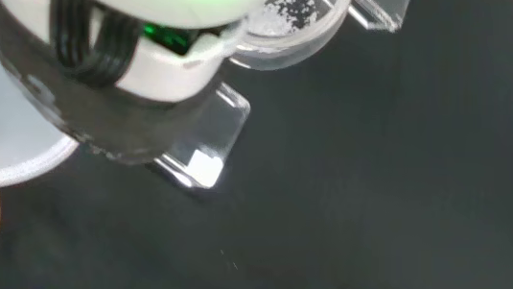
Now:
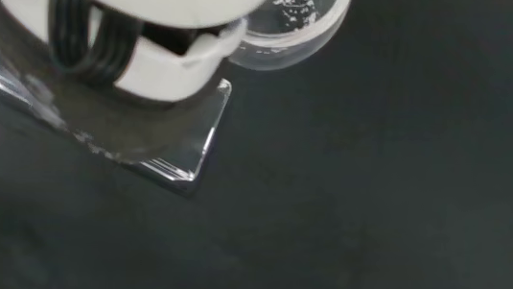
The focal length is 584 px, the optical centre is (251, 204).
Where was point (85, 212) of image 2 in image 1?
[109, 205]
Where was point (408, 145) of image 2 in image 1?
[400, 183]
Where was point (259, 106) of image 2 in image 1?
[272, 128]
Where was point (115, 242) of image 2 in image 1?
[133, 236]
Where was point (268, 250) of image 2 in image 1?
[269, 262]
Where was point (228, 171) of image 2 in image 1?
[240, 184]
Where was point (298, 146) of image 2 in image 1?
[304, 170]
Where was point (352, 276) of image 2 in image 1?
out of view
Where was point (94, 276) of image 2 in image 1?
[111, 266]
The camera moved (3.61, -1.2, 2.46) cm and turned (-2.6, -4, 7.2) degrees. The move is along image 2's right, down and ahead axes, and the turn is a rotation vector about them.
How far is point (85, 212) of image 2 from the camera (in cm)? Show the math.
In image 1: (109, 205)
Lens distortion: small
Corrected for the turn = (109, 205) rotated by (2.6, 4, -7.2) degrees = (151, 194)
Disparity in x = 151 - 85 = 66 px
Pixels from centre = 151 - 251 = -100 px
Depth = (focal length * move right - pixels from centre * move ahead) / disparity = (584 * 3.61 - (-100) * 2.46) / 66 = (2108.24 - (-246)) / 66 = 2354.24 / 66 = 35.7 cm
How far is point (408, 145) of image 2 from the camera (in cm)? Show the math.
In image 1: (400, 183)
Lens distortion: small
Corrected for the turn = (400, 183) rotated by (2.6, 4, -7.2) degrees = (439, 134)
Disparity in x = 439 - 408 = 31 px
Pixels from centre = 439 - 251 = 188 px
Depth = (focal length * move right - pixels from centre * move ahead) / disparity = (584 * 3.61 - 188 * 2.46) / 31 = (2108.24 - 462.48) / 31 = 1645.76 / 31 = 53.1 cm
